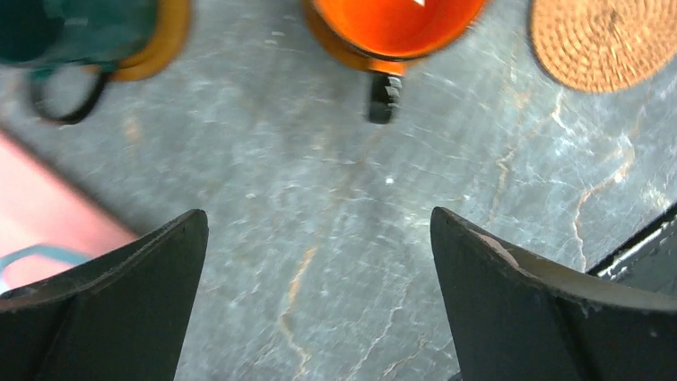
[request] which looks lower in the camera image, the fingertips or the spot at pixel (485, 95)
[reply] The fingertips are lower in the camera image.
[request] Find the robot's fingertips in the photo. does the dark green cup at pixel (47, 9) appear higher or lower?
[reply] The dark green cup at pixel (47, 9) is higher in the photo.
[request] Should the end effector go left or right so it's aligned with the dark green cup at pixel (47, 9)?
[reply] Looks like left.
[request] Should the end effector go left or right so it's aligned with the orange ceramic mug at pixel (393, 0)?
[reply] Looks like right.
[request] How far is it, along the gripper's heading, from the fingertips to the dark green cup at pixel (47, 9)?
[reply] It's 13.4 centimeters.
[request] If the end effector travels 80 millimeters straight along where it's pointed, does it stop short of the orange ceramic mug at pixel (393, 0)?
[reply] yes
